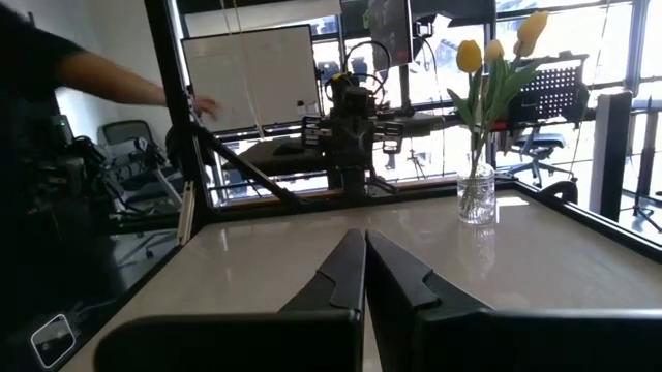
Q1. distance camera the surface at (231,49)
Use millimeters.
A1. Approx. 3153 millimeters.

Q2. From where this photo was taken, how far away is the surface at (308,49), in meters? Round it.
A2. Approx. 3.23 meters.

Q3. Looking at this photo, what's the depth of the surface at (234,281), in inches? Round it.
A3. Approx. 20 inches.

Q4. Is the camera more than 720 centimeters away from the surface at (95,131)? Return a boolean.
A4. False

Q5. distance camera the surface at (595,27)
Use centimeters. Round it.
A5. Approx. 340 centimeters.

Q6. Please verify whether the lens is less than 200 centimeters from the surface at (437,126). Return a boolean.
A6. True

